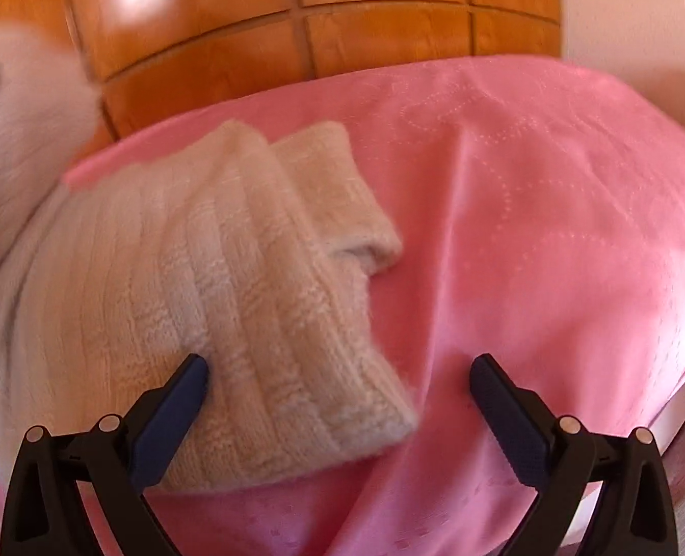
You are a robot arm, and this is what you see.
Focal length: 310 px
**For this image, is the spot at <273, 447> less than 20 cm away from the camera? Answer yes or no.**
Yes

**Depth order question: does the spot at <220, 16> come after the spot at <482, 401> going away from the camera? Answer yes or no.**
Yes

**I'd like to know how much farther the spot at <170, 92> is than the spot at <180, 275> from where the camera is. (in centimetres) Roughly is fine.**
32 cm

**Which has the larger depth value, the spot at <338, 86> or the spot at <165, 307>?**
The spot at <338, 86>

**Please estimate how far the spot at <180, 275> lies from the spot at <273, 447>. (in centimetres) Roughly is fine.**
7 cm

